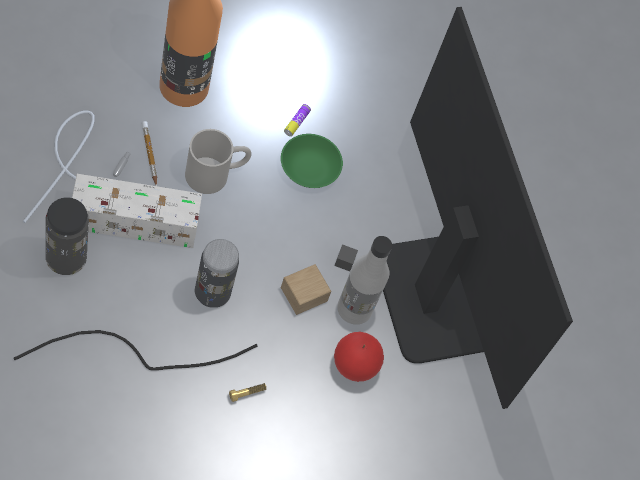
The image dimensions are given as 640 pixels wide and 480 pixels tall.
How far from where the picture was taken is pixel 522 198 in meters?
2.046

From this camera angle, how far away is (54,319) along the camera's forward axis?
2351 millimetres

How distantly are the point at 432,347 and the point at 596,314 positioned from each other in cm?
30.6

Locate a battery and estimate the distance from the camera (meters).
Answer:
(297,120), 2.581 meters

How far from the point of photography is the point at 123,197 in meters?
2.391

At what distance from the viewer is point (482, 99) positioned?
2134mm

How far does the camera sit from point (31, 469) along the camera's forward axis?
223.1cm

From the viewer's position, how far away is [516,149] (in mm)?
2650

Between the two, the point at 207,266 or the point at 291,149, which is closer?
the point at 207,266

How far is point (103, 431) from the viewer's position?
2.278m

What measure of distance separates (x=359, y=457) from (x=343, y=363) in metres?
0.150

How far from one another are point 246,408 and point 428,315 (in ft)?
1.151

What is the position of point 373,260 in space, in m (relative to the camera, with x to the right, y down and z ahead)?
(0.083, 0.032, 2.267)

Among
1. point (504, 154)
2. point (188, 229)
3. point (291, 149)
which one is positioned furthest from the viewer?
point (291, 149)

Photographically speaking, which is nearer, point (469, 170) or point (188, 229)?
point (469, 170)

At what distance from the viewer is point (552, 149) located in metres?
2.663

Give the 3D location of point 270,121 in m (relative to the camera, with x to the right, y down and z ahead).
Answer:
(-0.087, -0.209, 2.592)

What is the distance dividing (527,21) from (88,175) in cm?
92.0

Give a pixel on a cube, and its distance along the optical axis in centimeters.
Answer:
(346, 258), 245.7 centimeters
